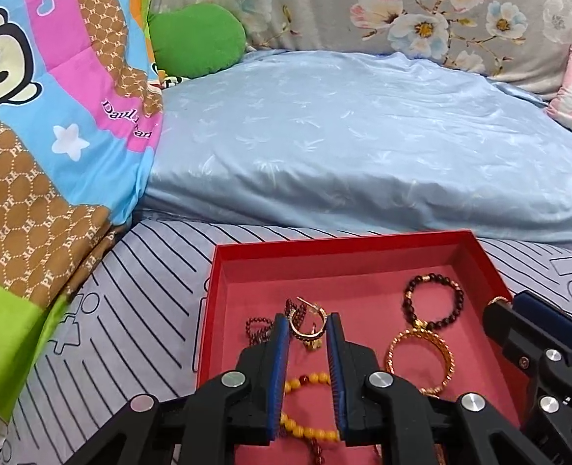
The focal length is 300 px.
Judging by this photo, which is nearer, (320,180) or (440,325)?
(440,325)

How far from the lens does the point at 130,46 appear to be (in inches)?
20.22

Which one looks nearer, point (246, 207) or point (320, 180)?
point (320, 180)

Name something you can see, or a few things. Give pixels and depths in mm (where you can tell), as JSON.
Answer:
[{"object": "cartoon monkey blanket", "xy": [12, 120]}, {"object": "green cushion", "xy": [195, 41], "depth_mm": 753}, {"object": "gold bangle", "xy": [421, 356]}, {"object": "shallow red tray", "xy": [340, 243], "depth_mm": 255}, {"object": "gold open ring", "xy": [308, 324]}, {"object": "yellow bead bracelet", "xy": [306, 420]}]

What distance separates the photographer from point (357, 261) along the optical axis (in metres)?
0.268

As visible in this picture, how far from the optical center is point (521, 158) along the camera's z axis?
16.34 inches

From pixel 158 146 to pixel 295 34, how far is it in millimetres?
757

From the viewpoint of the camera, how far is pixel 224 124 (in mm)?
477

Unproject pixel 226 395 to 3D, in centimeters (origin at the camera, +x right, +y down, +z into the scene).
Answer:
(-1.6, 4.3, 7.0)

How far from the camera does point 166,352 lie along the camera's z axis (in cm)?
22.8

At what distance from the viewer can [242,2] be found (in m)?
0.813

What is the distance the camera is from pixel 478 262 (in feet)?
0.777

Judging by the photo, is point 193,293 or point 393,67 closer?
point 193,293

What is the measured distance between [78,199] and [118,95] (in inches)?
10.20

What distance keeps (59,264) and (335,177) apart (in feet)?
1.090

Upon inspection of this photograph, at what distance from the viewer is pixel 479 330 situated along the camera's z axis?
0.728ft

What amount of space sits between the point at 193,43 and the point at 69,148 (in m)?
0.626

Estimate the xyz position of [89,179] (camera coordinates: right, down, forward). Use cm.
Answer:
(-26.7, -7.2, 34.2)
